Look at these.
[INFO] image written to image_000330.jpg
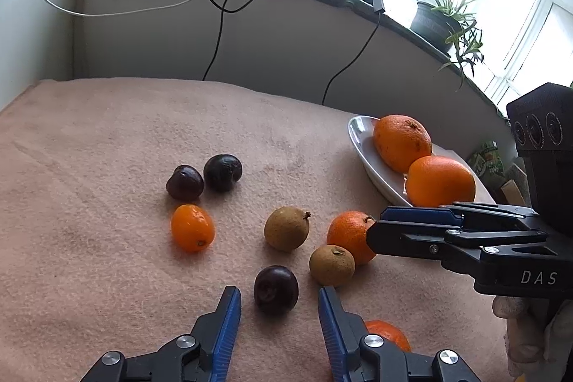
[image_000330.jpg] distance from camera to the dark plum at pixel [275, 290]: 0.121 meters
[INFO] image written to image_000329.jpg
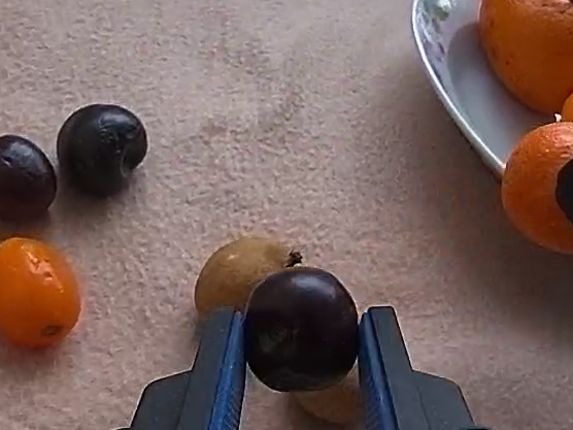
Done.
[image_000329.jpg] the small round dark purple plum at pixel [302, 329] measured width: 0.022 meters
